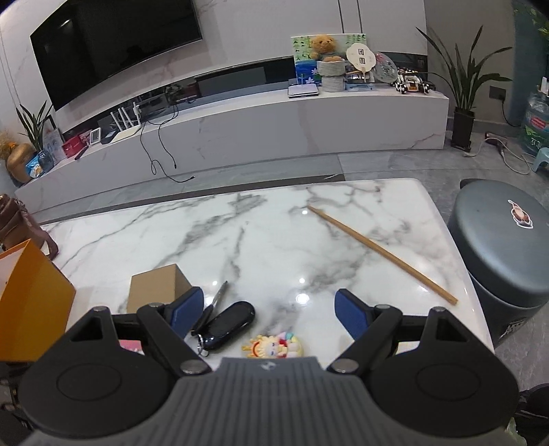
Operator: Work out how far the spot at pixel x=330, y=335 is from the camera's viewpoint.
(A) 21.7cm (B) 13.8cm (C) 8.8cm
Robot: A
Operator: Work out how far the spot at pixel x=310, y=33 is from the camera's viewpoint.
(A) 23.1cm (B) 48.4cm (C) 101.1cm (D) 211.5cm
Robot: C
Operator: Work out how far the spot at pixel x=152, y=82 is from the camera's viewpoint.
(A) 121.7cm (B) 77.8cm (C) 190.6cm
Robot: A
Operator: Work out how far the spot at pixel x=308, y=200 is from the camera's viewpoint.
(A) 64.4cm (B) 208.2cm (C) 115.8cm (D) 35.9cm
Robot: D
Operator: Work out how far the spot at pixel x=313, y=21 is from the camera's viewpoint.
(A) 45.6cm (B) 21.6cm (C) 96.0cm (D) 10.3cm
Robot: C
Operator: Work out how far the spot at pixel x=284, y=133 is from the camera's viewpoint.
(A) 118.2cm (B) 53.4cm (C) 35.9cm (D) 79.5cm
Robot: A
